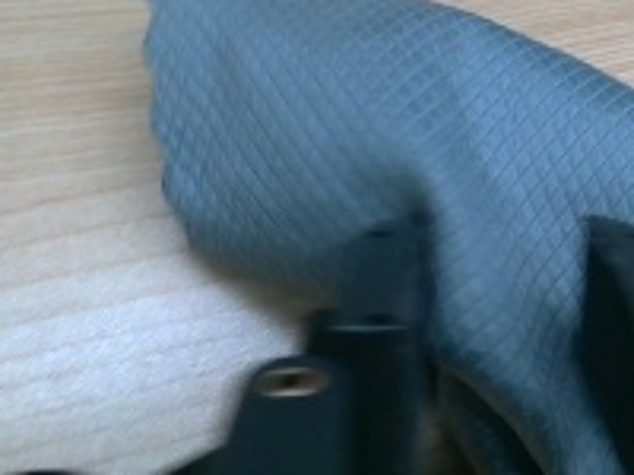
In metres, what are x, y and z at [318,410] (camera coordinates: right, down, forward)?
(0.000, 0.016, 0.065)

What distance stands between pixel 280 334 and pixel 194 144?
38 mm

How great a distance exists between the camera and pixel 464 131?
0.115 metres

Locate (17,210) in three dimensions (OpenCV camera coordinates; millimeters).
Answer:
(-58, -5, 147)

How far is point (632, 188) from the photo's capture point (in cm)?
12.0

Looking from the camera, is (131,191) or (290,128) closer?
(290,128)

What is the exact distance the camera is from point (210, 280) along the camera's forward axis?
140 millimetres

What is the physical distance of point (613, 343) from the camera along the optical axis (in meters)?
0.080

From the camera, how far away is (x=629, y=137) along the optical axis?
12.7cm

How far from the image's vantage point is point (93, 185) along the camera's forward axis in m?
0.150

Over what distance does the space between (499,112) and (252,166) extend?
4.5 centimetres

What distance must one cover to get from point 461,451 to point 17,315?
8.4 centimetres

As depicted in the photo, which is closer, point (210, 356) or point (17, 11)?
point (210, 356)

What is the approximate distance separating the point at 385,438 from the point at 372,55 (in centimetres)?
6.9

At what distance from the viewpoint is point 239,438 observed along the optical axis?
6.2 cm

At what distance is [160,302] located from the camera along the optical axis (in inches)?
5.40

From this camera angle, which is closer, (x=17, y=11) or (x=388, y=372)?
(x=388, y=372)

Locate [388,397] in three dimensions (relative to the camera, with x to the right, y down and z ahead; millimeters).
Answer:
(8, 17, 73)

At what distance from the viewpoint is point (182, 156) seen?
0.397 feet

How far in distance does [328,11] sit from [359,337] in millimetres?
78

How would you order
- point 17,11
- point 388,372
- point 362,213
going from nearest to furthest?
1. point 388,372
2. point 362,213
3. point 17,11

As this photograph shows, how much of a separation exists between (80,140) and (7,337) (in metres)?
0.045

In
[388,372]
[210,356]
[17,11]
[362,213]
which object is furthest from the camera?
[17,11]
